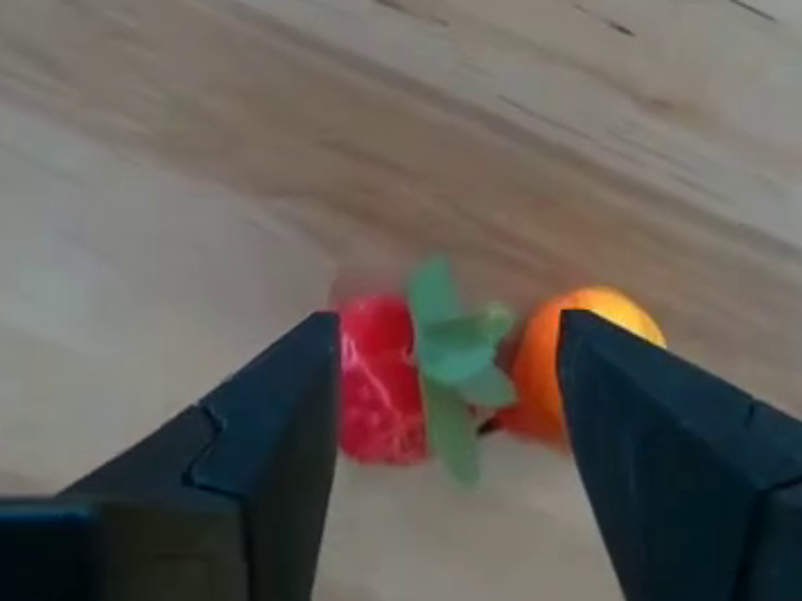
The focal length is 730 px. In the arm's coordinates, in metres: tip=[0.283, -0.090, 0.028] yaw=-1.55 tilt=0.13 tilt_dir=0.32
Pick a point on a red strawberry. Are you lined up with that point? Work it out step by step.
Red strawberry: pixel (378, 378)
Where the gripper would land: (451, 257)
Gap right in the picture ≈ -0.014 m
Gap up in the picture ≈ -0.017 m
Picture right, in the arm's axes = (cos(yaw), sin(yaw)) = (cos(-1.55), sin(-1.55)) = (0.021, -1.000)
Picture up, in the arm's axes = (-sin(yaw), cos(yaw)) = (1.000, 0.021)
Move = gap right * picture right + gap up * picture up = -0.014 * (0.021, -1.000) + (-0.017) * (1.000, 0.021) = (-0.017, 0.014) m
Target = tip + move = (0.283, -0.090) + (-0.017, 0.014) = (0.266, -0.076) m
Distance to move = sqrt((-0.017)^2 + 0.014^2) = 0.022 m
Lined up (within 0.02 m)? 0.022 >= 0.02, so no
